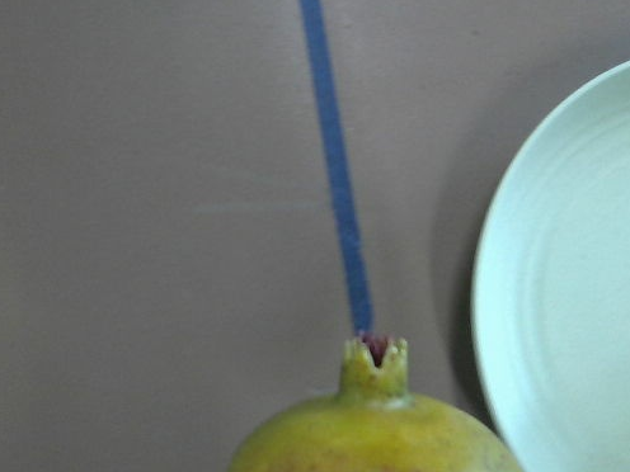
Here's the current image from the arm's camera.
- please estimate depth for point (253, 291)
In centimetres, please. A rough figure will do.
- Around 27cm.
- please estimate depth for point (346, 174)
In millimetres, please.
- Around 272mm.
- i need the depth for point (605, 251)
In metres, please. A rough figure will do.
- Around 0.27m.
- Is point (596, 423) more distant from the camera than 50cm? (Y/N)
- N.
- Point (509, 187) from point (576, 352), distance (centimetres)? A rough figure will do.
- Around 8cm.
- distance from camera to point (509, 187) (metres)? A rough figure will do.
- Around 0.25m.
